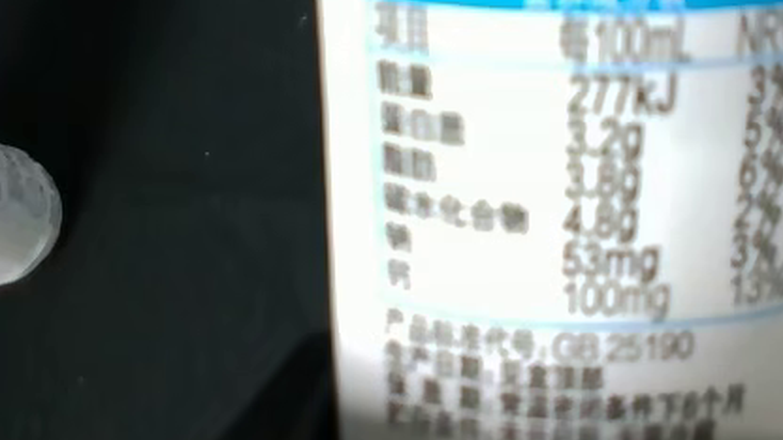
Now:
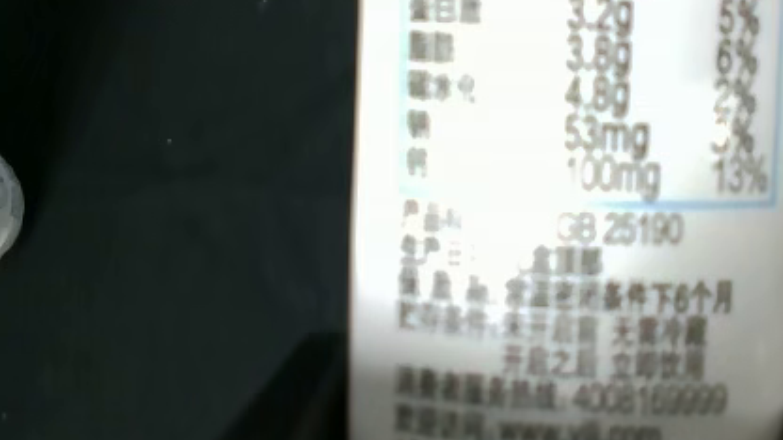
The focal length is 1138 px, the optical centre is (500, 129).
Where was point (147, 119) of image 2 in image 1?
[185, 132]
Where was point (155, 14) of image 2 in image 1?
[196, 29]
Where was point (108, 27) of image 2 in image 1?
[150, 40]
